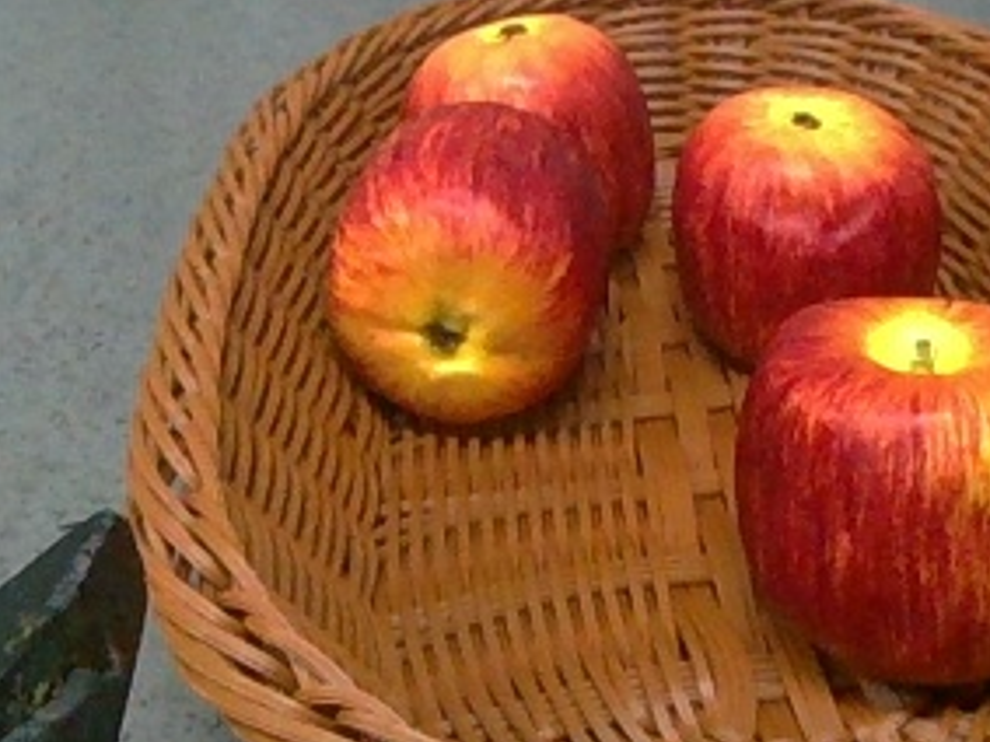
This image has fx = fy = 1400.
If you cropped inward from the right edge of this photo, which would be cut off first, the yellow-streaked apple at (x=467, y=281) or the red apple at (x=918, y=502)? the red apple
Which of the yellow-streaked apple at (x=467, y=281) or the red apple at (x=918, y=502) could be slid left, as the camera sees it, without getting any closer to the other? the yellow-streaked apple
